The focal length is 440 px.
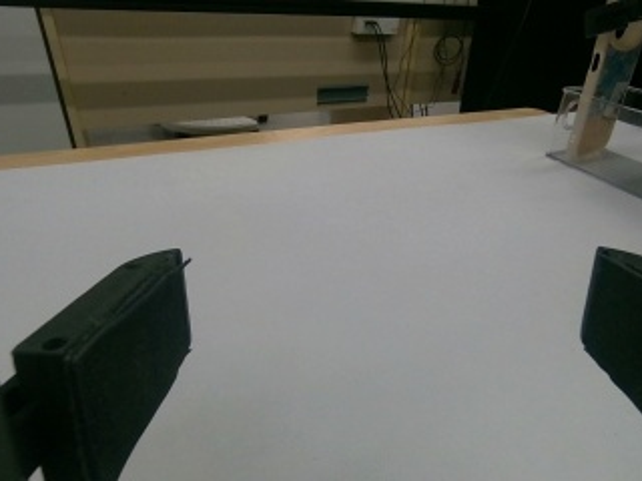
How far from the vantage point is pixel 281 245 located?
0.296 m

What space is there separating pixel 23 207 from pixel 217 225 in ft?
0.470

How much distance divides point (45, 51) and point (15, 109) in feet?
0.594

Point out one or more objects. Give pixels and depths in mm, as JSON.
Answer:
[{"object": "case", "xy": [606, 93], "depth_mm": 444}]

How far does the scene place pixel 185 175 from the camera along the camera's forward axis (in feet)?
1.258

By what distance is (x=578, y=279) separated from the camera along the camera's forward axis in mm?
275

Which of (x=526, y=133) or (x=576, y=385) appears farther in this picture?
(x=526, y=133)

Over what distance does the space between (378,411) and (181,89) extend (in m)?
1.412

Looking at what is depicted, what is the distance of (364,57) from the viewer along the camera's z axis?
1593 mm

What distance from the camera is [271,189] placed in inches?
14.55

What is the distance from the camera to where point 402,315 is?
9.46 inches

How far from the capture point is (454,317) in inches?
9.47

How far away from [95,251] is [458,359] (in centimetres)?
22.7

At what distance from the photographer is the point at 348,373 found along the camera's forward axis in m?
0.204

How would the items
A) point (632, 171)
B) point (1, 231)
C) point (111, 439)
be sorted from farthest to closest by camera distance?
point (632, 171), point (1, 231), point (111, 439)

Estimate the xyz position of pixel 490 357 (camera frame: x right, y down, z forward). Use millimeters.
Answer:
(85, 59, 215)

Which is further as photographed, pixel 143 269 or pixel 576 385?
pixel 576 385

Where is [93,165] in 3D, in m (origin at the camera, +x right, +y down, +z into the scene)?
(-0.201, -0.066, 0.391)
